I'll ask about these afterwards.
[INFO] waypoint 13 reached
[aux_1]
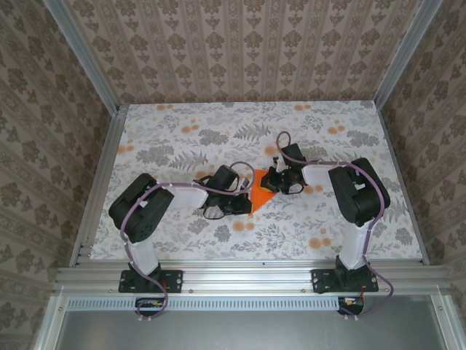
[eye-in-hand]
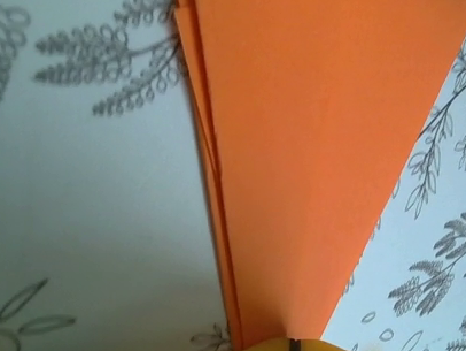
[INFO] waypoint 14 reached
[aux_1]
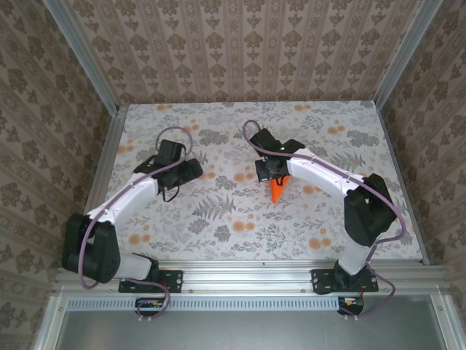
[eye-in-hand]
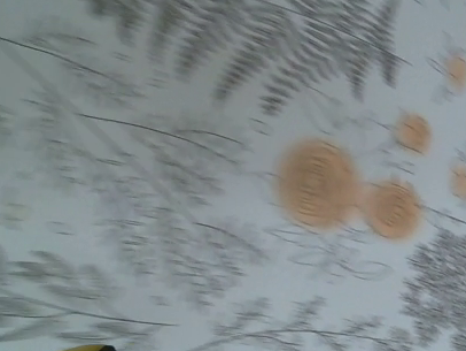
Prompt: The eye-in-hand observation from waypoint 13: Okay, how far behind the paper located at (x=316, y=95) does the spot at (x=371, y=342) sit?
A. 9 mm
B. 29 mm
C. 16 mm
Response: B

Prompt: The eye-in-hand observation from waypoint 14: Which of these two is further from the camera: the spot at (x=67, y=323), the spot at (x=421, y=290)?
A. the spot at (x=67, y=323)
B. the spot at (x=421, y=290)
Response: B

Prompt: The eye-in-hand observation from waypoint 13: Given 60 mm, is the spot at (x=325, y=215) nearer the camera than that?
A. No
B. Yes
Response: A

